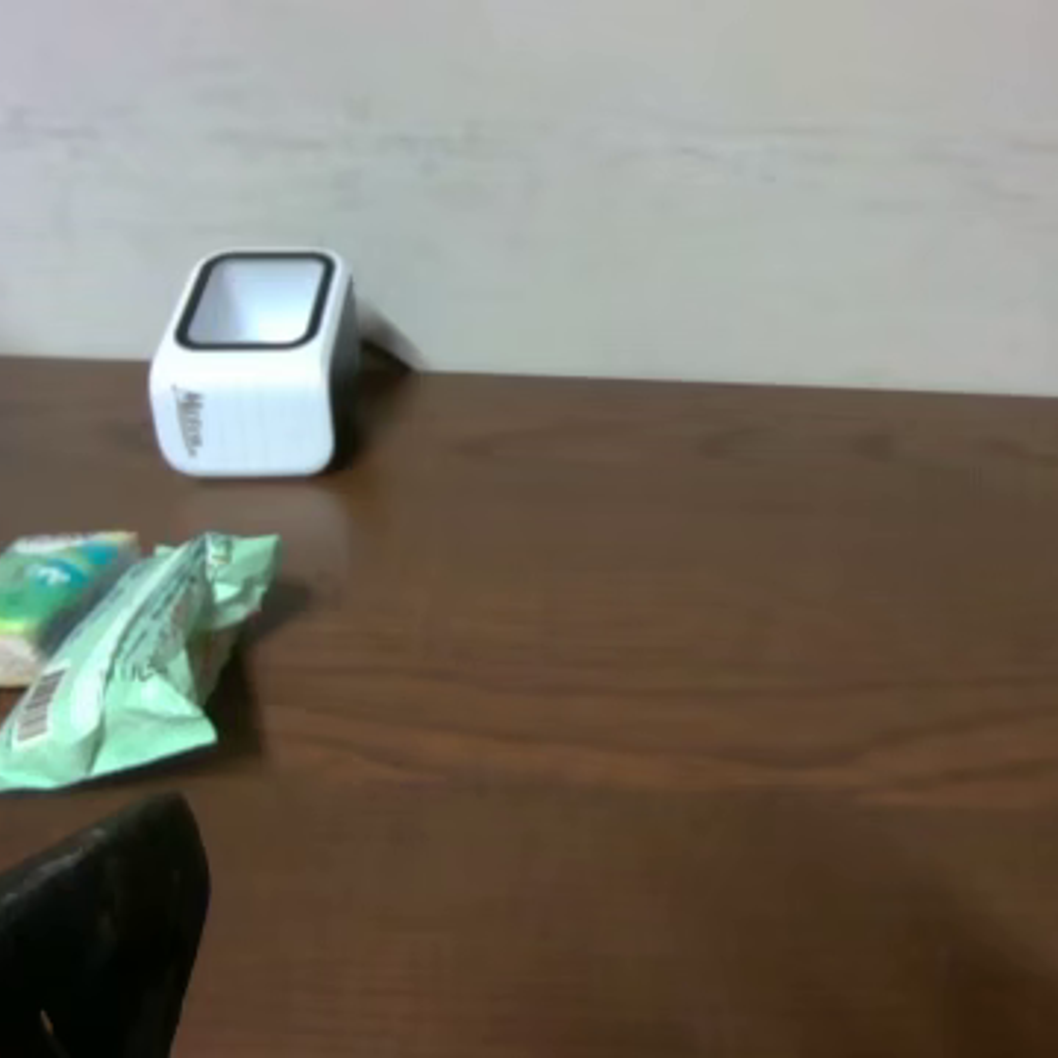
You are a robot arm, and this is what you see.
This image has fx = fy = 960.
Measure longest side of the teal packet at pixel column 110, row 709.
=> 10.5cm or so.
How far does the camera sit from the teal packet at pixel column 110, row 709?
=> Depth: 29.8cm.
